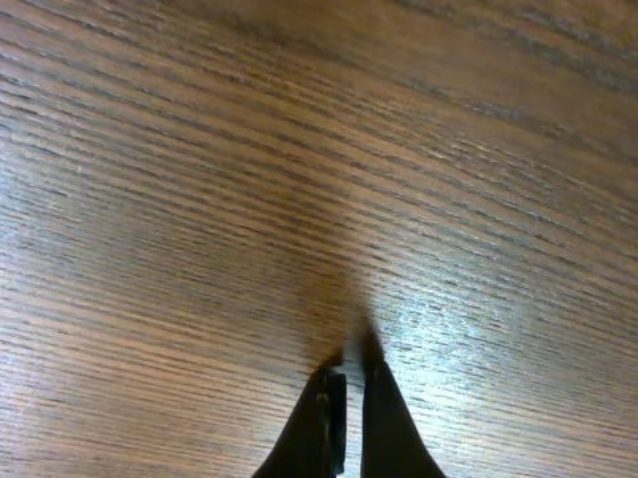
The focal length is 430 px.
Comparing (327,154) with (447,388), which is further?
(447,388)

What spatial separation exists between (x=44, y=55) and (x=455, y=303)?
0.08 meters

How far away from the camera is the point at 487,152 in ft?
0.23

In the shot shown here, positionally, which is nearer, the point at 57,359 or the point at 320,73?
the point at 320,73

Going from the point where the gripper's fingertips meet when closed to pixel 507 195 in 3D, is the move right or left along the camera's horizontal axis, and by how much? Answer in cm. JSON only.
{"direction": "right", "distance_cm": 3.1}

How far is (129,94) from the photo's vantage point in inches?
2.56

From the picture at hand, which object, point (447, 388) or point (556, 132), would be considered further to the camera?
point (447, 388)

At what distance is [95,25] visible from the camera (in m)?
0.06

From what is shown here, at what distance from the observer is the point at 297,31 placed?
0.06 m

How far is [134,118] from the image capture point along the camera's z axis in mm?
67

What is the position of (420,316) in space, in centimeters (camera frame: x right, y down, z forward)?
(2.1, 1.6, 8.9)

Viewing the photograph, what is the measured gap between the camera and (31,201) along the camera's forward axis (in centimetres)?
7.3

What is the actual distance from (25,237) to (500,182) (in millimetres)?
83

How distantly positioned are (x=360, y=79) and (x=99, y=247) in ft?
0.17

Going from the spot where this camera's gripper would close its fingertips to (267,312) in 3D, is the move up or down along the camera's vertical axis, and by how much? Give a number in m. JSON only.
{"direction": "up", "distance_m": 0.019}

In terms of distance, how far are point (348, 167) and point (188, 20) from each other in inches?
1.26

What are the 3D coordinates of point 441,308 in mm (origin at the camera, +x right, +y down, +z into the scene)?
(25, 14, 88)

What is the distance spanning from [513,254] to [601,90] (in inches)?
1.25

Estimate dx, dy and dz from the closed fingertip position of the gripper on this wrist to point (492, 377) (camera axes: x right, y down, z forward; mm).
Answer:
(37, -1, 4)

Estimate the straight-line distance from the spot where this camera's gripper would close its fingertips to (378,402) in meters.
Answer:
0.02

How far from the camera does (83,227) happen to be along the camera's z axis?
0.07 m

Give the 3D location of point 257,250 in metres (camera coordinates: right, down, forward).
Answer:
(-0.011, 0.002, 0.079)

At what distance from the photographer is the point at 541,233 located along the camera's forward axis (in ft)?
0.26

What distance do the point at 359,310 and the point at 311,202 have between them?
0.03 m

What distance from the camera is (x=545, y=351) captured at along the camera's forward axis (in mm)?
95
